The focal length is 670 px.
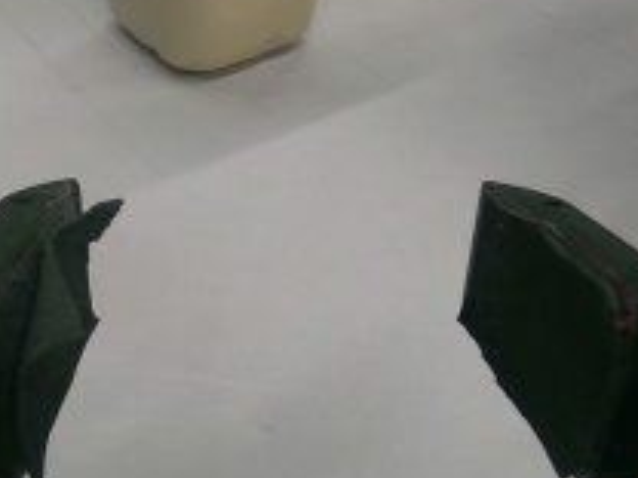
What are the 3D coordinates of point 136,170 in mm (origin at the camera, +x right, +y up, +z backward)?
(-72, 27, -256)

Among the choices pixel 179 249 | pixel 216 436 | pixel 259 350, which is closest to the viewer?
pixel 216 436

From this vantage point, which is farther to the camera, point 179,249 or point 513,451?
point 179,249

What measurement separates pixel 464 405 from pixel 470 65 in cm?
19.1

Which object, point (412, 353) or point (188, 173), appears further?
point (188, 173)

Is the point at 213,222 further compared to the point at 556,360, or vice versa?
the point at 213,222

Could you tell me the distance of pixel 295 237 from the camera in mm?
242

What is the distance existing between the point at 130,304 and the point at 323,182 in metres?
0.093

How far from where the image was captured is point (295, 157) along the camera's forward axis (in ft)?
0.895

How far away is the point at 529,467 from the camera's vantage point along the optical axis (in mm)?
191

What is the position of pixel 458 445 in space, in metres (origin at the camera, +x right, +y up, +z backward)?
(0.039, -0.059, -0.193)

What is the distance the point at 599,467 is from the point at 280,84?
0.815 ft

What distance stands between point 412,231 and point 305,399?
0.084 metres

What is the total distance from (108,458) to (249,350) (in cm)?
5.3

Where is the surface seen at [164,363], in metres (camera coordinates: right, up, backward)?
(-0.047, -0.038, -0.198)

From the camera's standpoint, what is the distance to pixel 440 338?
219mm

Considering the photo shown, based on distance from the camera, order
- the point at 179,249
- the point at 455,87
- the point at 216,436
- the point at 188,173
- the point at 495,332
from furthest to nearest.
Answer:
the point at 455,87, the point at 188,173, the point at 179,249, the point at 216,436, the point at 495,332

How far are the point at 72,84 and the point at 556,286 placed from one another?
254mm

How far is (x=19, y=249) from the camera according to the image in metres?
0.080

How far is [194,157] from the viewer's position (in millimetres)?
265

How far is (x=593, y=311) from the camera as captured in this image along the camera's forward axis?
0.279 feet

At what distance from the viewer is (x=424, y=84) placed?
321 mm

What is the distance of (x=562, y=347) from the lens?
0.091 metres
